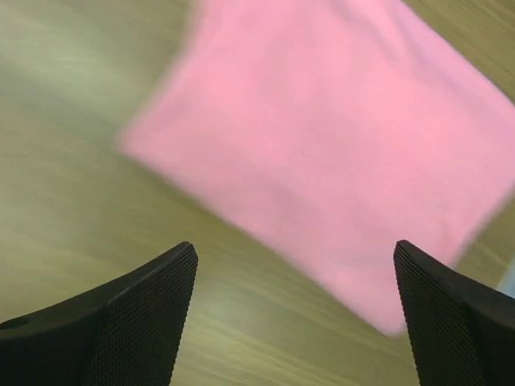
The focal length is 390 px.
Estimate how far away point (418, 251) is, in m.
0.13
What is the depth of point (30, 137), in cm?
24.1
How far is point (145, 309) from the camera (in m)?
0.10
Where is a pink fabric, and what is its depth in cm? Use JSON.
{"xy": [312, 113], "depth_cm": 28.0}
